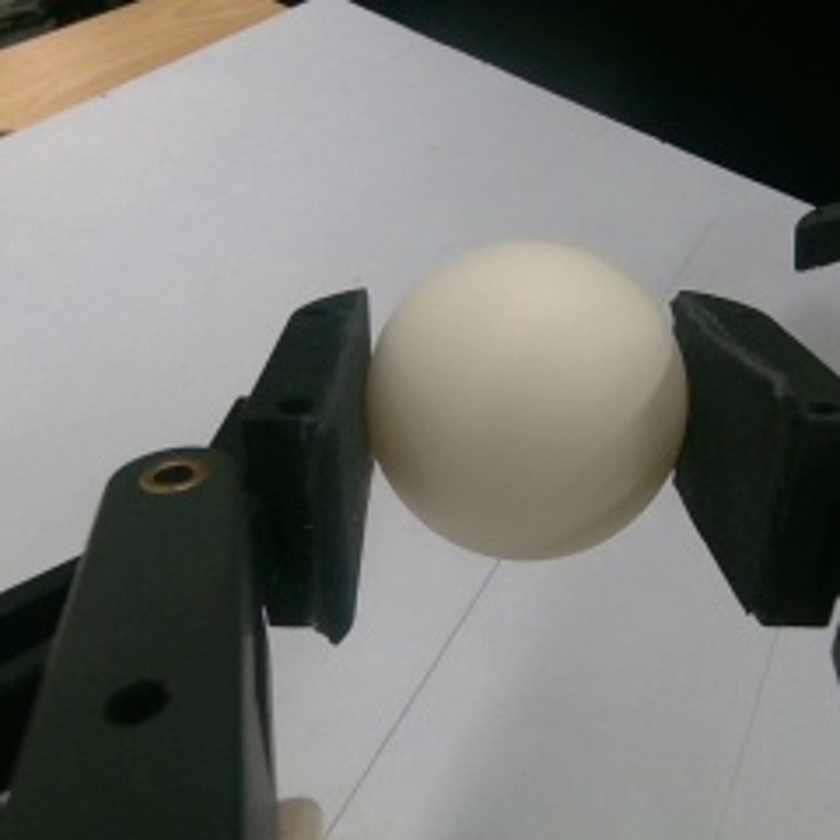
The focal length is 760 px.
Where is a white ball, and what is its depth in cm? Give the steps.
Location: (470, 428)
Edge pixels: (369, 400), (684, 400)
Apparent size = 684 − 369 = 315 px
Real size ≈ 4.3 cm
Distance = focal length × real size ÷ apparent size = 760 × 4.3 ÷ 315 = 10.4 cm
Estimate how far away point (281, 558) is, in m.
0.085
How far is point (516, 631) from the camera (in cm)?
23.9
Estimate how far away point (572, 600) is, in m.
0.250
